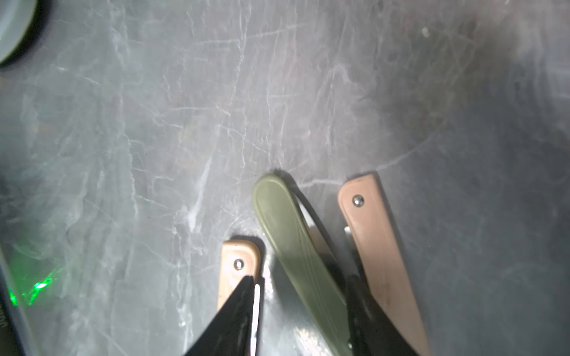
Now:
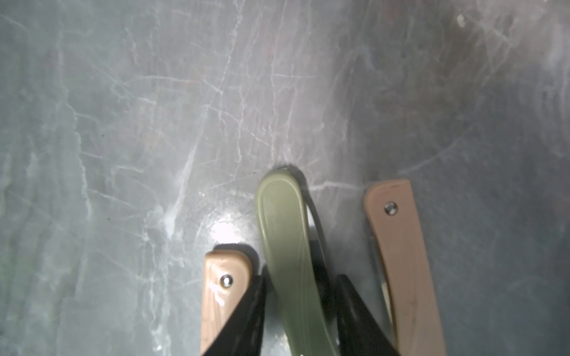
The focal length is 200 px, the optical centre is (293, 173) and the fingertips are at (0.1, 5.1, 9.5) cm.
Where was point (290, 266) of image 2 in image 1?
[286, 250]
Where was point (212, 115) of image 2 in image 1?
[223, 132]
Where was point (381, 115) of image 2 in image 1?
[359, 119]
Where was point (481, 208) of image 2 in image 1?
[462, 196]
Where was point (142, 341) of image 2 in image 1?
[171, 318]
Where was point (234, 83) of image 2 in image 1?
[239, 106]
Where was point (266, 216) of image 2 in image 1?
[263, 211]
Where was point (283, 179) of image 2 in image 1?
[273, 180]
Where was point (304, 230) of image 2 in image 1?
[295, 220]
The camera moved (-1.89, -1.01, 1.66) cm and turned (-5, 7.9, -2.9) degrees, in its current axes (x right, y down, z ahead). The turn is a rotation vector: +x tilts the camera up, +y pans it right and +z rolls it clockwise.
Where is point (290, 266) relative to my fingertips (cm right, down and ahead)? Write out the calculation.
In image 1: (286, 250)
Lens distortion: small
With the camera's turn undone = (286, 250) rotated by (5, -7.9, 2.9) degrees = (255, 230)
Disparity in y = 230 - 266 = -36 px
Pixels from centre = 230 - 173 = 57 px
Depth = (focal length * move down - pixels from centre * move ahead) / disparity = (200 * (-1.01) - 57 * 1.66) / (-36) = (-202 - 94.62) / (-36) = -296.62 / (-36) = 8.2 cm
Right of the camera ≈ -0.1 cm
Down from the camera ≈ 3.6 cm
Offset = (right, down, depth) - fingertips = (-0.1, 3.6, 8.2) - (0.1, 5.1, 9.5) = (-0.2, -1.5, -1.3) cm
Would closing now pinch that exact spot? no
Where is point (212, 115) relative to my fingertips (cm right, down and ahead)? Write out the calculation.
In image 1: (223, 132)
Lens distortion: small
With the camera's turn undone = (223, 132) rotated by (5, -7.9, 2.9) degrees = (191, 106)
Disparity in x = 191 - 212 = -21 px
Pixels from centre = 191 - 293 = -102 px
Depth = (focal length * move right - pixels from centre * move ahead) / disparity = (200 * (-1.89) - (-102) * 1.66) / (-21) = (-378 - (-169.32)) / (-21) = -208.68 / (-21) = 9.9 cm
Right of the camera ≈ -4.0 cm
Down from the camera ≈ -2.7 cm
Offset = (right, down, depth) - fingertips = (-4.0, -2.7, 9.9) - (0.1, 5.1, 9.5) = (-4.1, -7.8, 0.4) cm
Would closing now pinch that exact spot? no
